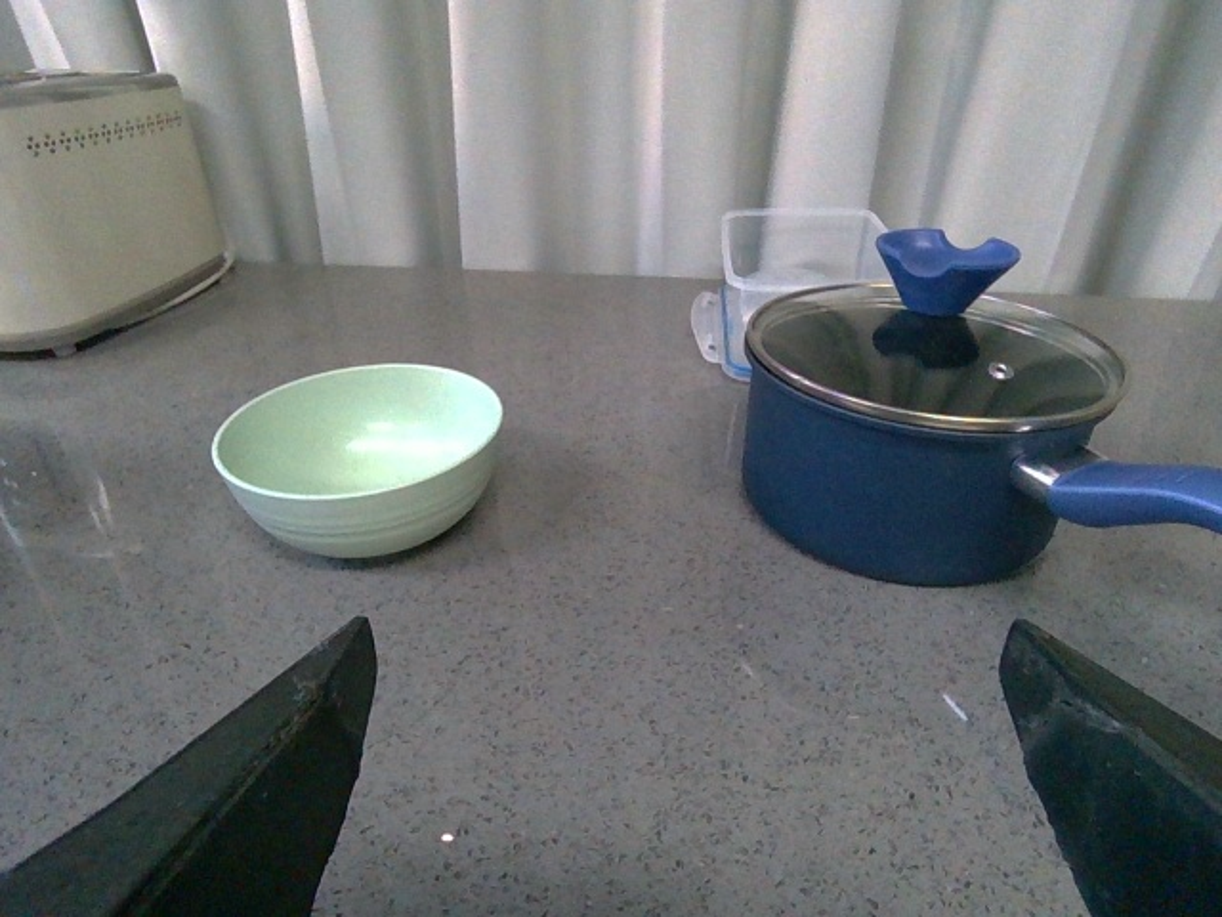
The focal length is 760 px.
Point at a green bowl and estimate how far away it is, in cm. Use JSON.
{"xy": [363, 459], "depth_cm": 42.4}
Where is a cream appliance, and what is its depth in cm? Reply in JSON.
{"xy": [111, 237], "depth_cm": 61.3}
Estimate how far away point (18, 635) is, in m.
0.322
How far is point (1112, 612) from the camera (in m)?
0.336
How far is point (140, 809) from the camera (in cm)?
6.6
